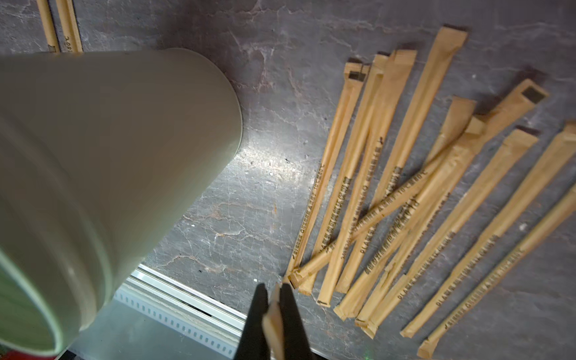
Operator: Taking depth into account, what's the distance between pixel (466, 320) and pixel (216, 249)? Roughly is fine.
Robot: I'd say 0.28 m.
Operator: Between pixel (427, 7) and pixel (490, 338), what's the distance? Roughly is fine.
Robot: 0.30 m
Operator: I'm wondering how far pixel (318, 97) is from pixel (51, 225). Roughly is fine.
Robot: Approximately 0.16 m.
